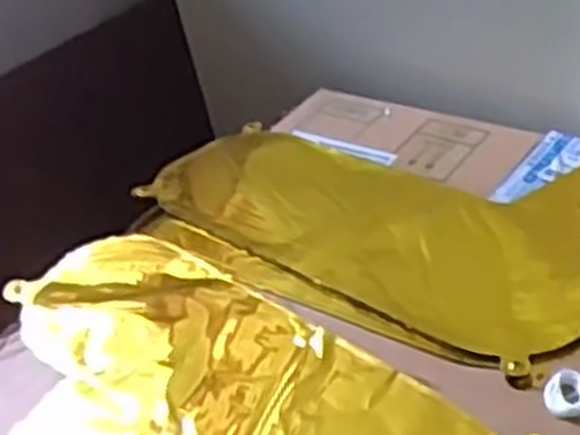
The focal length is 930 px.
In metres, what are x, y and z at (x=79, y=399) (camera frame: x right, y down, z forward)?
(-0.116, 0.105, 0.563)

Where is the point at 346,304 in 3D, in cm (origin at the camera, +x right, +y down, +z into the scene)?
(3.6, 5.4, 57.8)

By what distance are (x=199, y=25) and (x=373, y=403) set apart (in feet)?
2.007

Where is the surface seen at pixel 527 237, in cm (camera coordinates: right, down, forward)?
(15.5, 1.3, 59.3)

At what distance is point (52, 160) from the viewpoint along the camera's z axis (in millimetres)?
1188

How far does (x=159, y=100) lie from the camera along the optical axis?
1.319m

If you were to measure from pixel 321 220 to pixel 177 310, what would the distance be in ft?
0.388

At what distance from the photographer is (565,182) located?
653mm

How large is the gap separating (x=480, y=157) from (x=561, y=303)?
192 mm

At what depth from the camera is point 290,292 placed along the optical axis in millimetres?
597

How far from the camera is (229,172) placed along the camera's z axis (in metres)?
0.745

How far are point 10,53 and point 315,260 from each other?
74.8cm

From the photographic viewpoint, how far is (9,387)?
591mm

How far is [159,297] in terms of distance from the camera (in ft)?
2.039

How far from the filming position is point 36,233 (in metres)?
1.186

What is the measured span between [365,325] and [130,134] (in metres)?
0.793

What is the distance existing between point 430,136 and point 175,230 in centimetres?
21.1

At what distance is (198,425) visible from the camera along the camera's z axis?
51.5cm
